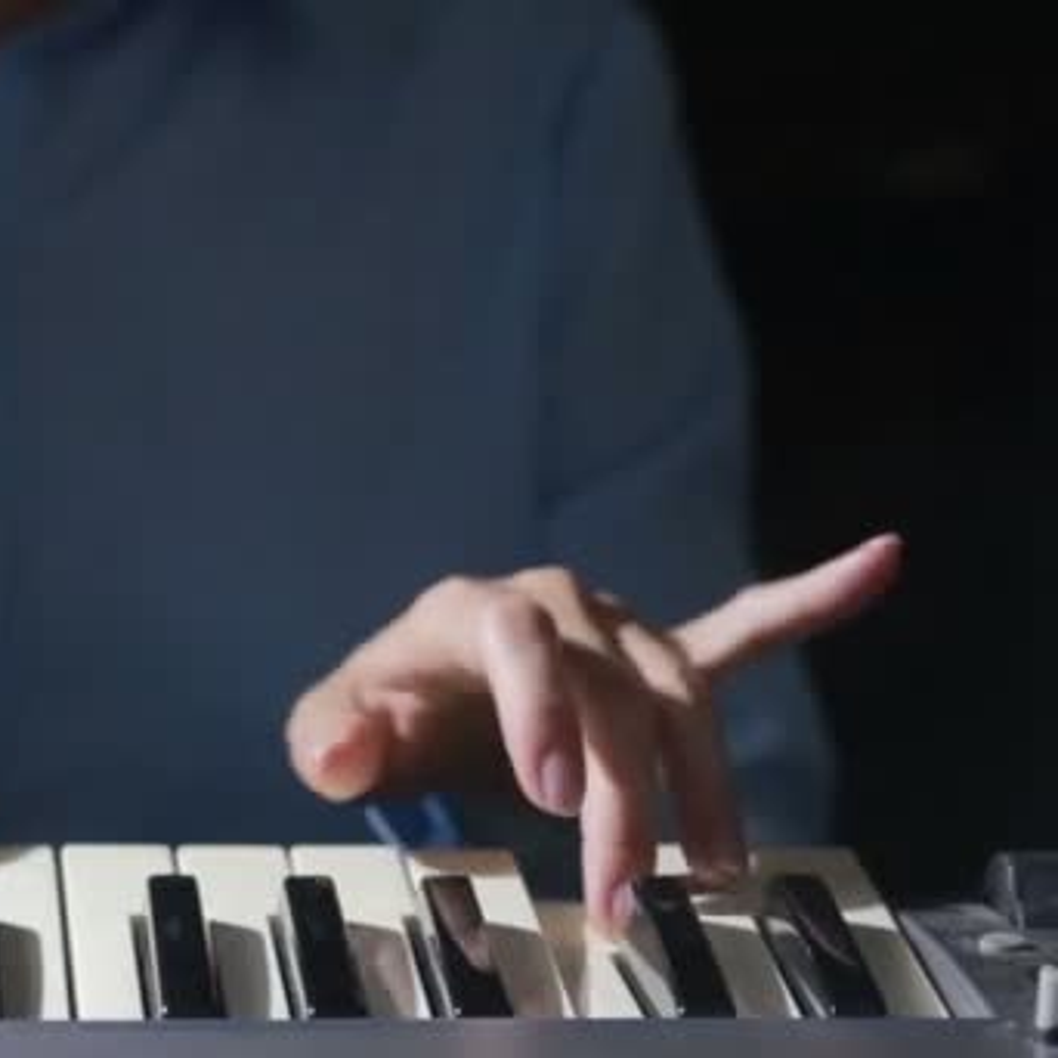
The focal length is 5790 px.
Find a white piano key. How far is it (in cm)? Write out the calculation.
Pixel: (864, 926)
Opposite edges: (796, 849), (941, 1016)
Apparent size = sqrt((941 - 796)^2 + (1016 - 849)^2) = 221 px
Actual size ≈ 4.5 cm
Depth = focal length * actual size / apparent size = 5790 * 4.5 / 221 = 117.9 cm
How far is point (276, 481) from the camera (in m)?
1.559
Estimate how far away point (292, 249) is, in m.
1.561
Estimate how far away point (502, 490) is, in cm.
158.0
